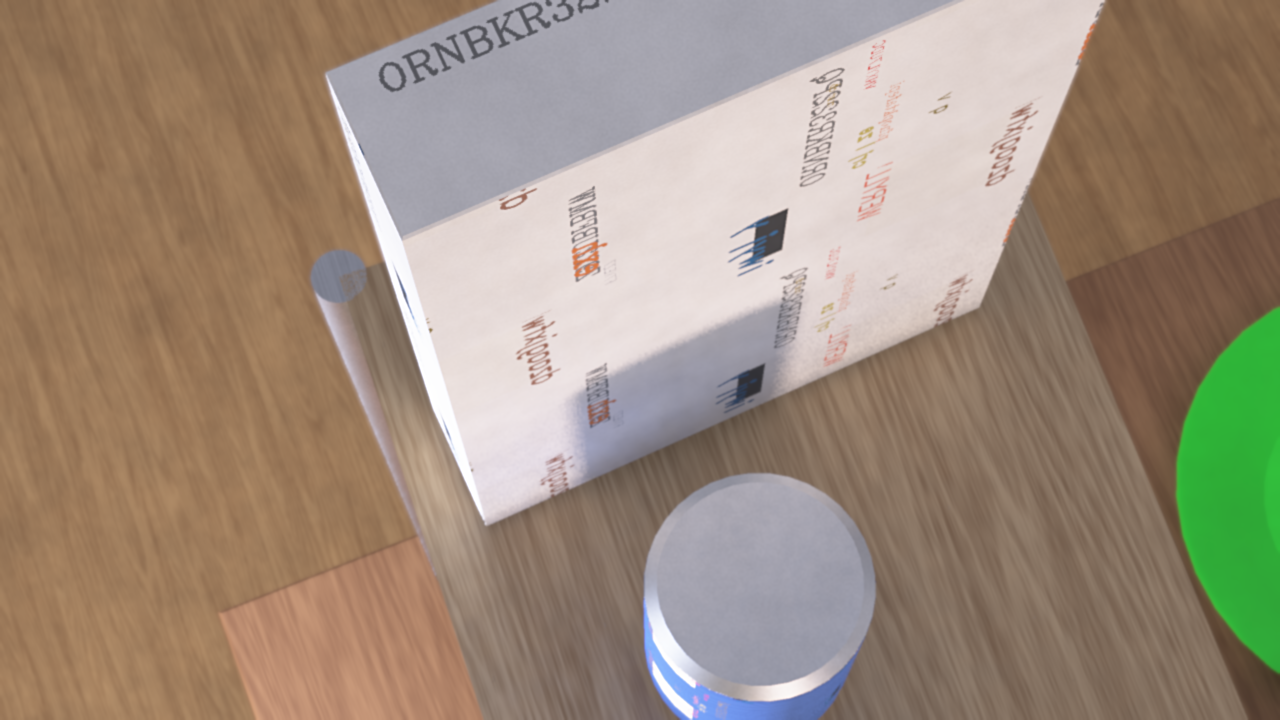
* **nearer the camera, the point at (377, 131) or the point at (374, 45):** The point at (377, 131)
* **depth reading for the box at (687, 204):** 66.6 centimeters
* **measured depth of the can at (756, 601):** 77.8 centimeters
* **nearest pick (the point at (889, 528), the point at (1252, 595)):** The point at (889, 528)
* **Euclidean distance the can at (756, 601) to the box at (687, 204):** 16.5 centimeters
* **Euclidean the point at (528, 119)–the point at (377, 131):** 3.7 centimeters
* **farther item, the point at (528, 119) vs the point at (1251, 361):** The point at (1251, 361)
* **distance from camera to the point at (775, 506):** 78.7 centimeters
